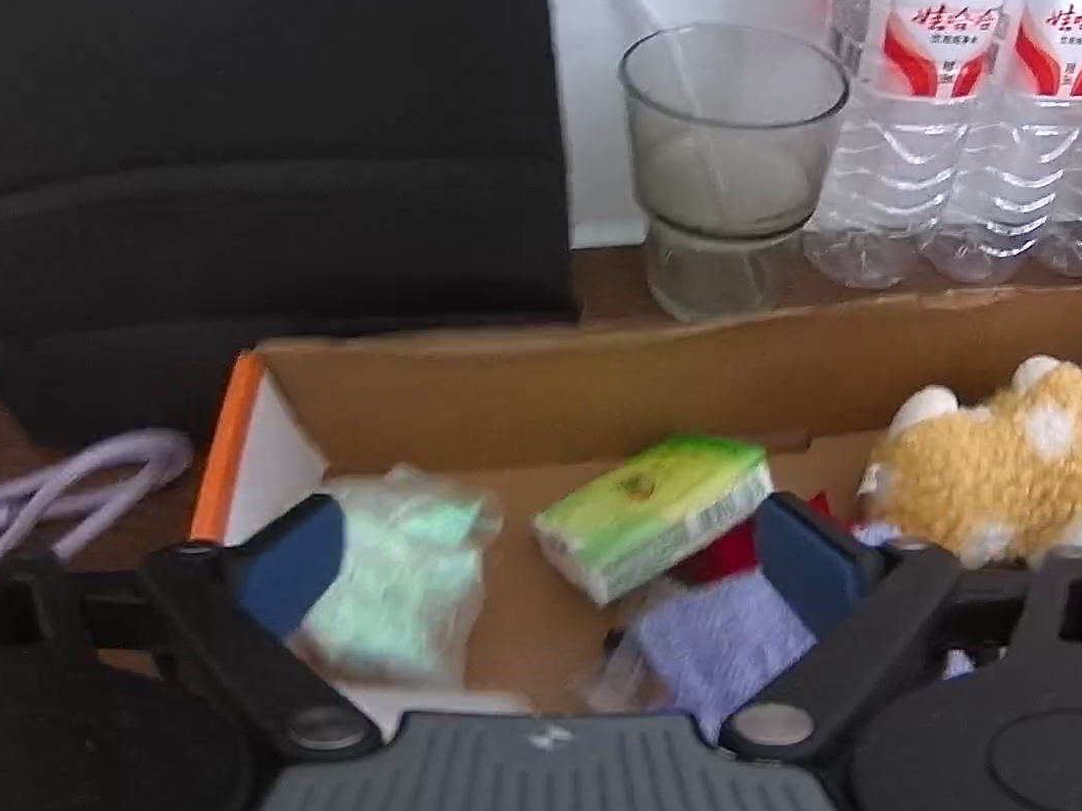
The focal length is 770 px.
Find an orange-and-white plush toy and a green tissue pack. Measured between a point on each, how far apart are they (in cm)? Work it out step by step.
Orange-and-white plush toy: at (1027, 471), depth ≈ 20.5 cm
Green tissue pack: at (680, 493), depth ≈ 22.7 cm
Offset in the image plane ≈ 11.1 cm
Depth offset = 22.7 - 20.5 = 2.2 cm
Total distance = √(offset in the image plane² + depth offset²) = √(11.1² + 2.2²) = 11.3 cm
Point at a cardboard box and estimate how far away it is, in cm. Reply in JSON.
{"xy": [521, 416], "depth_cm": 25.5}
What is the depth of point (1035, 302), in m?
0.234
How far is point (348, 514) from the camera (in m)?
0.202
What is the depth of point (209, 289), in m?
0.240
